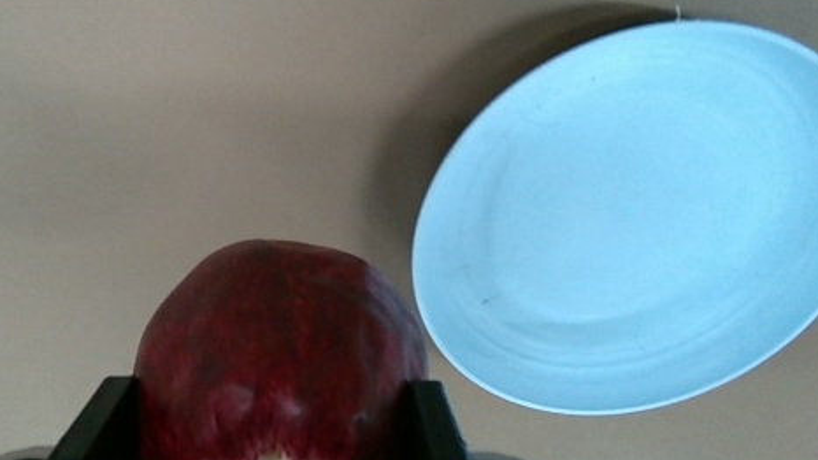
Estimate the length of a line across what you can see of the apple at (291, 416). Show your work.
Real size ~ 5.1 cm
Opposite edges: (139, 416), (401, 416)
Size in pixels = 401 - 139 = 262 px
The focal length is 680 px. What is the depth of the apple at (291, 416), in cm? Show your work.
Distance = focal length * real size / size in pixels = 680 * 5.1 / 262 = 13.2 cm
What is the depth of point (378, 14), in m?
0.27
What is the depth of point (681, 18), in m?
0.28
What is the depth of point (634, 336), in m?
0.34
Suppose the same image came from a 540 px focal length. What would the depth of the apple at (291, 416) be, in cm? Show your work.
Distance = focal length * real size / size in pixels = 540 * 5.1 / 262 = 10.5 cm
